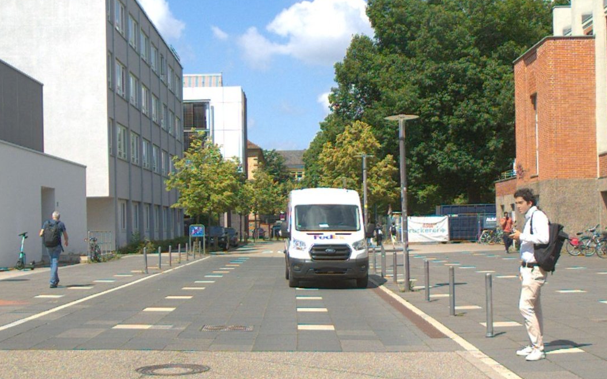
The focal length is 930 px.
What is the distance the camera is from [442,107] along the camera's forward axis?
71.1 meters

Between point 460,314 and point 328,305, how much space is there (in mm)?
2849

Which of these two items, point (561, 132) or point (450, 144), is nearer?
point (561, 132)

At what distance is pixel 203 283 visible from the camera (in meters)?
24.2

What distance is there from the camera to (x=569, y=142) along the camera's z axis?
1605 inches

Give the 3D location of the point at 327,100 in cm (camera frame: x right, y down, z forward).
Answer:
(206, -727, 7940)

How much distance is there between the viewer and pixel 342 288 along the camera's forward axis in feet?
73.5

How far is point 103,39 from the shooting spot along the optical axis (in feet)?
169

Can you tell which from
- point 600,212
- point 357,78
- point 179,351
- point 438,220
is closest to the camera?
point 179,351

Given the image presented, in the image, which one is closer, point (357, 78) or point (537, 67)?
point (537, 67)

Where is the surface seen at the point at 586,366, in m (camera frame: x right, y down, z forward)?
(2.93, 1.75, 9.63)

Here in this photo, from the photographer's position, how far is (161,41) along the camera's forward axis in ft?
243

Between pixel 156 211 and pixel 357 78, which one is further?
pixel 357 78

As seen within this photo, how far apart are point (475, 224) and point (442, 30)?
14.0 metres

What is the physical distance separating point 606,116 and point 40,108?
85.5 ft

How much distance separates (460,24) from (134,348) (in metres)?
62.4

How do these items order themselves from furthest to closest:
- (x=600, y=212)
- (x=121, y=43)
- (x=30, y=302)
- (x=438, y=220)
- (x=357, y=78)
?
(x=357, y=78) > (x=438, y=220) > (x=121, y=43) > (x=600, y=212) > (x=30, y=302)

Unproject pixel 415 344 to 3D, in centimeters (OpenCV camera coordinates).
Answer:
(144, 189, 1186)

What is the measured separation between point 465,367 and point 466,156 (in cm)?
6134

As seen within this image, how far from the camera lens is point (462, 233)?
67330 millimetres

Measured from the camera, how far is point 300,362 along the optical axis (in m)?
10.2

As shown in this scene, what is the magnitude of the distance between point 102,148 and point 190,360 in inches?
1673

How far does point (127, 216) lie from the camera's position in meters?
57.7
